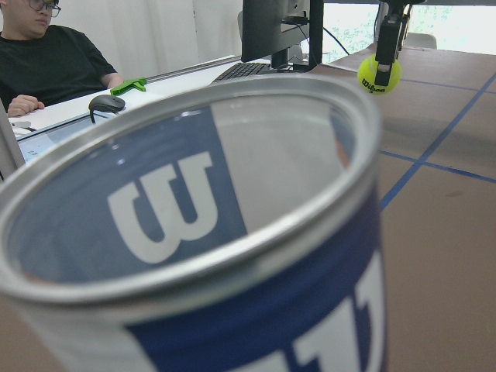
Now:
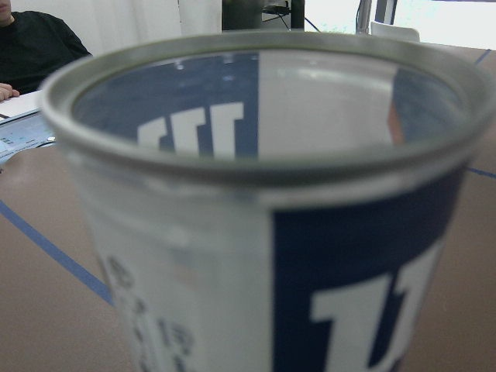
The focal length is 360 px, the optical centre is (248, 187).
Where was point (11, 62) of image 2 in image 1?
[35, 75]
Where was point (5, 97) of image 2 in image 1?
[30, 109]
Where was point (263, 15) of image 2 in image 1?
[282, 25]
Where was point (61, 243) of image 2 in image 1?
hidden
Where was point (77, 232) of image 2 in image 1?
hidden
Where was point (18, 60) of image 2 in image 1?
[42, 73]
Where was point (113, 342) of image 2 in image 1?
hidden
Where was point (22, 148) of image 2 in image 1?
hidden
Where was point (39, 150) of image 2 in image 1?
hidden
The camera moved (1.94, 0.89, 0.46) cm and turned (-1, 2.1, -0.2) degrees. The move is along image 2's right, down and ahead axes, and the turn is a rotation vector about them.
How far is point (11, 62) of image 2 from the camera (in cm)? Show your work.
In image 1: (35, 75)
Lens distortion: small
With the camera's turn undone = (35, 75) rotated by (1, -2.1, 0.2) degrees = (16, 65)
Parallax in x = 16 - 11 = 5 px, too small to triangulate
Estimated depth ≈ 131.1 cm
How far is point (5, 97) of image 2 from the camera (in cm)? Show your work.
In image 1: (30, 109)
Lens distortion: small
With the camera's turn undone = (30, 109) rotated by (1, -2.1, 0.2) degrees = (11, 100)
Parallax in x = 11 - 5 = 6 px, too small to triangulate
Estimated depth ≈ 107.8 cm
